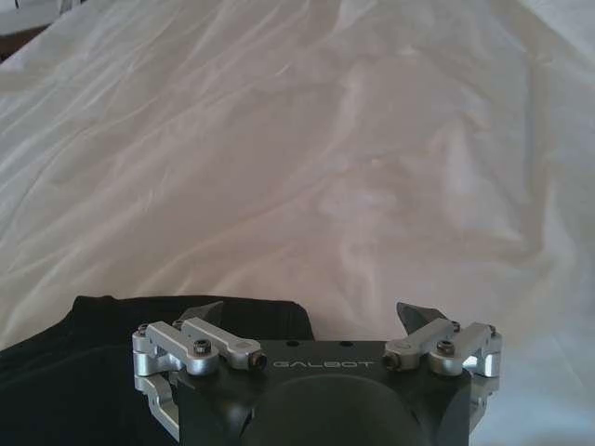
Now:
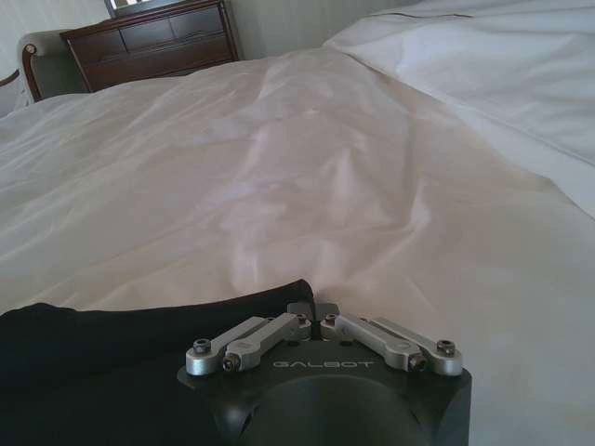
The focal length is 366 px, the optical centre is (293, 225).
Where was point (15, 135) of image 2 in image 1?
[76, 45]
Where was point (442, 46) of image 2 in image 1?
out of view
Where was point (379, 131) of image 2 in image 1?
[496, 89]
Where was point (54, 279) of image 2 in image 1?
[165, 256]
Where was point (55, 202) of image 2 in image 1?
[144, 156]
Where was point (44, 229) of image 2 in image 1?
[142, 193]
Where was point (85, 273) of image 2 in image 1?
[194, 254]
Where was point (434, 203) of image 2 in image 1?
[573, 221]
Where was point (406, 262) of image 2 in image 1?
[547, 312]
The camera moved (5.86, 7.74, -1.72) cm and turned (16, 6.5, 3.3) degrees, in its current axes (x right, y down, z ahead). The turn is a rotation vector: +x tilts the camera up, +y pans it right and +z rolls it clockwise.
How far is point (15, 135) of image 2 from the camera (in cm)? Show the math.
Match in image 1: (76, 45)
Lens distortion: small
With the camera's turn undone = (76, 45) rotated by (-16, -6.5, -3.3) degrees = (31, 164)
Shift in y = 164 - 135 = 29 px
Pixels from centre = 164 - 225 = -61 px
Depth = (focal length * move down - pixels from centre * move ahead) / shift = (366 * 7.74 - (-61) * (-1.72)) / 29 = (2832.84 - 104.92) / 29 = 2727.92 / 29 = 94.1 cm
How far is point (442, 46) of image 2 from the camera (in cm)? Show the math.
Match in image 1: out of view, so can't triangulate
Depth ~ 49.1 cm
